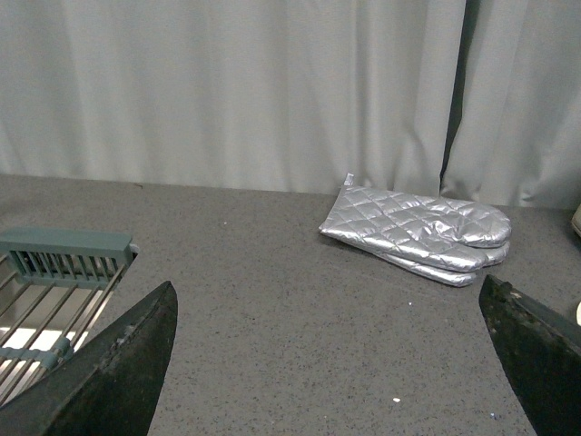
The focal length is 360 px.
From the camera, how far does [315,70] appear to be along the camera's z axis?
54.2cm

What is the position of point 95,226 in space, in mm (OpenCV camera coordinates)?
(-301, 5, 559)

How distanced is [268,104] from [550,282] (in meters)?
0.483

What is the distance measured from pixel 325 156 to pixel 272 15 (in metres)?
0.226

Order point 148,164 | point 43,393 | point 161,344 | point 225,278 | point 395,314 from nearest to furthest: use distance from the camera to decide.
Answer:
point 43,393
point 161,344
point 395,314
point 225,278
point 148,164

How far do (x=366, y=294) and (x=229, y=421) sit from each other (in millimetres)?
220

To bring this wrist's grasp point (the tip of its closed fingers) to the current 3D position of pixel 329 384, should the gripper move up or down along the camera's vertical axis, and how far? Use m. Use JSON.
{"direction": "down", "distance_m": 0.139}

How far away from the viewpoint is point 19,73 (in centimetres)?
57.8

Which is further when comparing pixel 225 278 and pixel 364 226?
pixel 364 226

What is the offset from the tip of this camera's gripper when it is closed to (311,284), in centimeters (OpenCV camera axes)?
(1.8, 6.1, 36.5)

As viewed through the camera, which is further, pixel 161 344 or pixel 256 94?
pixel 256 94

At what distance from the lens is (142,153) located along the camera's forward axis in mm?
641

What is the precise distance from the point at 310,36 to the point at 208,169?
10.93 inches

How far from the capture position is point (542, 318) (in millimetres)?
78

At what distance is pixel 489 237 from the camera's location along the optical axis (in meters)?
0.497

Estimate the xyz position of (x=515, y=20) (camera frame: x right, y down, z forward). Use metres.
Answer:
(0.305, -0.274, 0.486)

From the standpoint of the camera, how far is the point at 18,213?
581mm

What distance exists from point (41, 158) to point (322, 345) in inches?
24.34

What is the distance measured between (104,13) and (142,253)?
354mm

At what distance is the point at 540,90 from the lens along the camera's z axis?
0.546m

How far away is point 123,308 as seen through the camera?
43.0 cm

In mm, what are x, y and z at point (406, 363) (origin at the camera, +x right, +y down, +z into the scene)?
(121, 146, 376)

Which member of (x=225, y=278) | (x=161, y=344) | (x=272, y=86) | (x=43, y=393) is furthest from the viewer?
(x=272, y=86)

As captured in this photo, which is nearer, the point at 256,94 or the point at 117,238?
the point at 117,238

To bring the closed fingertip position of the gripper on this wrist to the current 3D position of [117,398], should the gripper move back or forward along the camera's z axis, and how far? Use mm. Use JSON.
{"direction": "back", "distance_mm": 32}

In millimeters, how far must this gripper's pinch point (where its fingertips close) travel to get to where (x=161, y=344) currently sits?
45

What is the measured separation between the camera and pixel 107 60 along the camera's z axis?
55.7 centimetres
